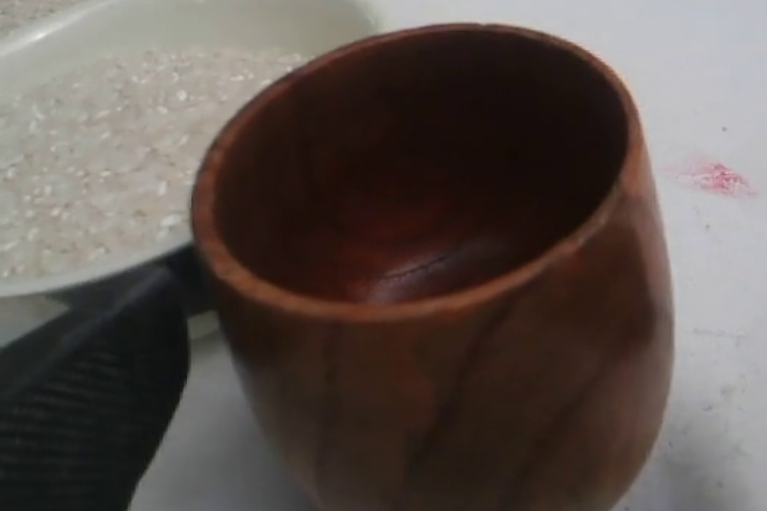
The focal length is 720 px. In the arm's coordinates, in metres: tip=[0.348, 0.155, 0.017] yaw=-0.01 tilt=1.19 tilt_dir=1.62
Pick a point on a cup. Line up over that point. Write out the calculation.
Cup: pixel (443, 317)
Spot straight below the gripper: (500, 472)
Gap right in the picture ≈ -0.001 m
Gap up in the picture ≈ -0.017 m, ignoring height (the point only appears above the landing spot because of the viewpoint)
Picture right, in the arm's axes = (cos(yaw), sin(yaw)) = (cos(-0.01), sin(-0.01)) = (1.000, -0.010)
Picture up, in the arm's axes = (-sin(yaw), cos(yaw)) = (0.010, 1.000)
Move = gap right × picture right + gap up × picture up = -0.001 × (1.000, -0.010) + (-0.017) × (0.010, 1.000) = (-0.001, -0.017) m
New position = tip + move = (0.348, 0.155) + (-0.001, -0.017) = (0.347, 0.138) m
Length of the move = √((-0.001)² + (-0.017)²) = 0.017 m
Lined up before moving (within 0.02 m)? 0.017 < 0.02, so yes
